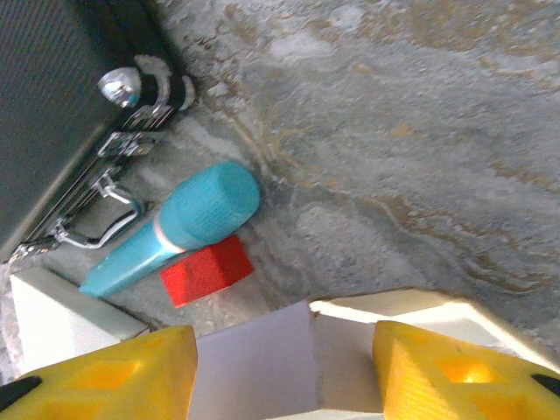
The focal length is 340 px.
From the image, the width of the red block is estimated at 2.9 centimeters.
The physical length of the red block comes to roughly 6.7 centimeters.
The distance from the camera to the red block is 22.4 centimeters.
Looking through the camera, the teal tube is about 21.4 centimeters away.
